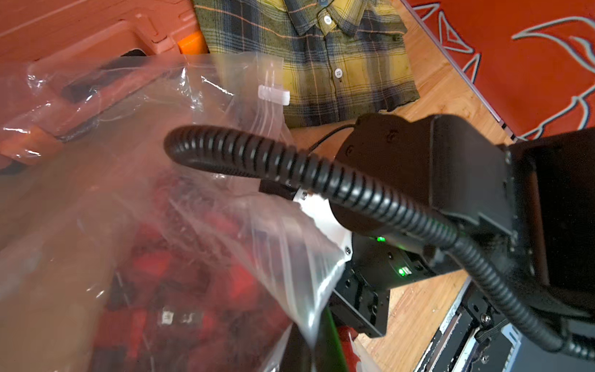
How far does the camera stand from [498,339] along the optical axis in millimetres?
362

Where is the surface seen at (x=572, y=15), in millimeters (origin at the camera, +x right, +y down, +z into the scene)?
(456, -266, 368)

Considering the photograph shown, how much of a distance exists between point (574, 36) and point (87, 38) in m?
0.702

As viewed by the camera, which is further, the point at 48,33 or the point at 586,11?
the point at 586,11

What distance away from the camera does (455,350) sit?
34.2cm

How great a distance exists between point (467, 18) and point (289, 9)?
1.311ft

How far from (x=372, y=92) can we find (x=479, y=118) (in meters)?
0.255

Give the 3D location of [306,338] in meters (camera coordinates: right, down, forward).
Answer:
(0.003, 0.043, 0.076)

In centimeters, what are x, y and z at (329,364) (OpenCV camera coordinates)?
(0.9, 4.6, 6.8)

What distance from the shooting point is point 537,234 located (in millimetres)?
88

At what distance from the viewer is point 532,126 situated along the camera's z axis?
0.500 m

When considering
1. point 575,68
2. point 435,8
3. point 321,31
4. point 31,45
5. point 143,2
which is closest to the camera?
point 31,45

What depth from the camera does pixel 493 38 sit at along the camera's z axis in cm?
46.4

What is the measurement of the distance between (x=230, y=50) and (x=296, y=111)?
110 millimetres

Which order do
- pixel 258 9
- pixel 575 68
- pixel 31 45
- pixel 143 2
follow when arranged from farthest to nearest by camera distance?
pixel 575 68 > pixel 258 9 > pixel 143 2 > pixel 31 45

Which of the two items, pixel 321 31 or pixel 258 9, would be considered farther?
pixel 321 31

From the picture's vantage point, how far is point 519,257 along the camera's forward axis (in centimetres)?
8.9

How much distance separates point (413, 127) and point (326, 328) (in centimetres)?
7.4

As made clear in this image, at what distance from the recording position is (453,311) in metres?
0.354

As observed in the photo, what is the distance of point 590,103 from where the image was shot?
412 mm

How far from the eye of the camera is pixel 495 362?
352 mm

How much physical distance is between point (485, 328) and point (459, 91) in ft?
1.291

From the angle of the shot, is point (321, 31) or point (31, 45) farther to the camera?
point (321, 31)
